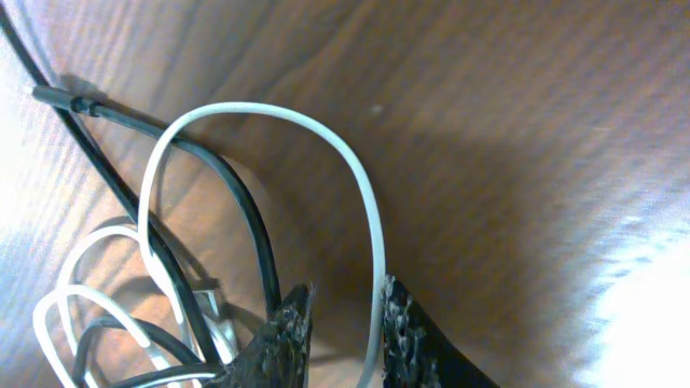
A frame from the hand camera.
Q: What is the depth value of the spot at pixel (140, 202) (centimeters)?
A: Estimated at 13.2 centimeters.
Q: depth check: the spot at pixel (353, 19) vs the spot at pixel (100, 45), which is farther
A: The more distant is the spot at pixel (100, 45).
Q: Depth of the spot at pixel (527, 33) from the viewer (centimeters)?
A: 7.5 centimeters.
